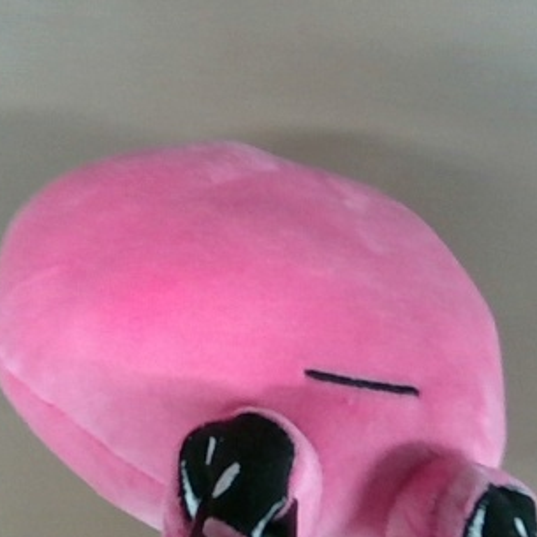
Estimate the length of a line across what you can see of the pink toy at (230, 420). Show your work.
True size: about 12.7 cm
Opposite edges: (54, 450), (500, 376)
Size in pixels = sqrt((500 - 54)^2 + (450 - 376)^2) = 452 px
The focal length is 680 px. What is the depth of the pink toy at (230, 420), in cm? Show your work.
Depth = focal length * true size / size in pixels = 680 * 12.7 / 452 = 19.1 cm
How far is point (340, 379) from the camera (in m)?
0.178
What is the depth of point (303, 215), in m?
0.212
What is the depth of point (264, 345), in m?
0.178
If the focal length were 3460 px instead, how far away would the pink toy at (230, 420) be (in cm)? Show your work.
Depth = focal length * true size / size in pixels = 3460 * 12.7 / 452 = 97.2 cm
